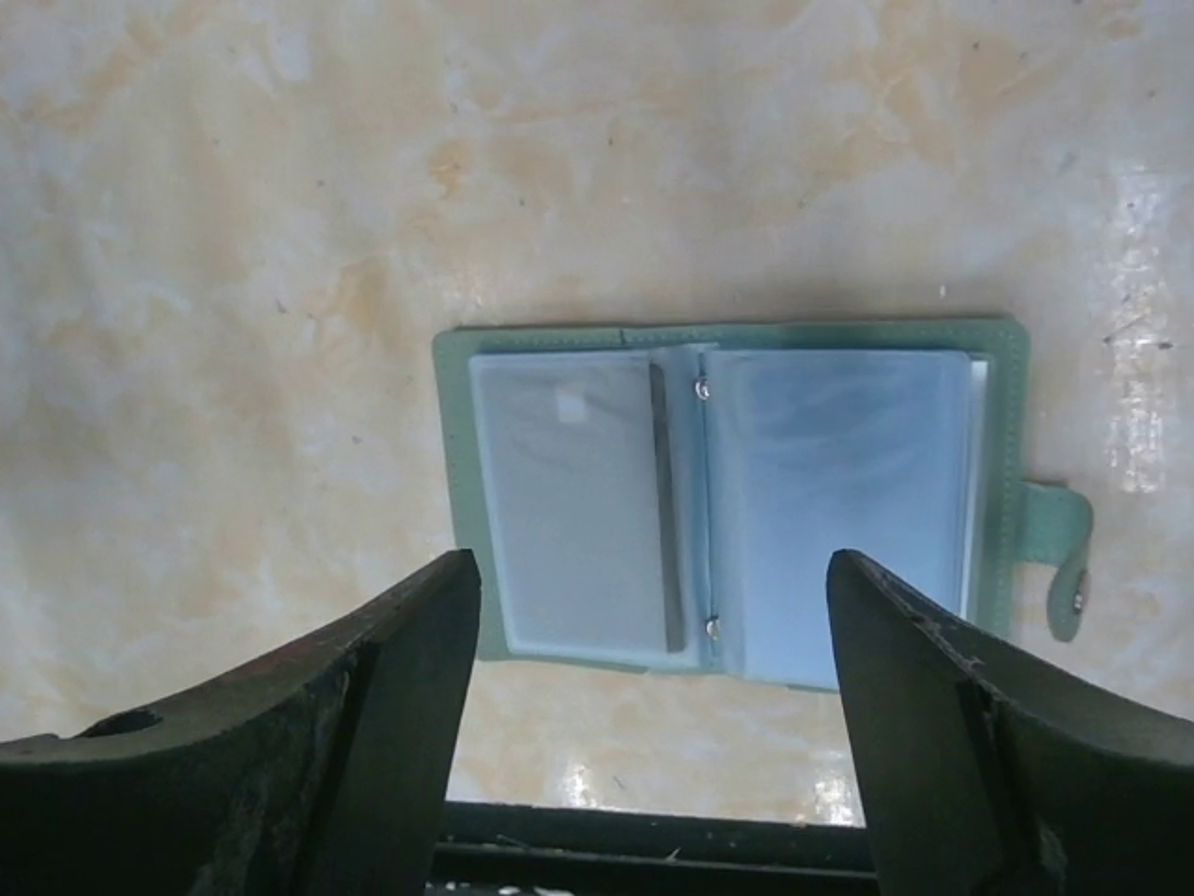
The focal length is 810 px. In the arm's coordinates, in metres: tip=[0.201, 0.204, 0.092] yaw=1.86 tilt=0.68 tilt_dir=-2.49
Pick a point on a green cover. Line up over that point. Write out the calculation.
Green cover: at (1032, 531)
Where the gripper would land: (727, 472)
Error right in the picture ≈ 0.078 m
Error up in the picture ≈ -0.014 m
Picture right, in the arm's axes = (cos(yaw), sin(yaw)) = (cos(1.86), sin(1.86)) = (-0.285, 0.958)
Picture up, in the arm's axes = (-sin(yaw), cos(yaw)) = (-0.958, -0.285)
Move = error right · picture right + error up · picture up = 0.078 · (-0.285, 0.958) + (-0.014) · (-0.958, -0.285) = (-0.009, 0.079) m
New position = tip + move = (0.201, 0.204) + (-0.009, 0.079) = (0.192, 0.283) m
Distance to move = √((-0.009)² + 0.079²) = 0.080 m
Already lined up (within 0.02 m)? 0.080 ≥ 0.02, so no
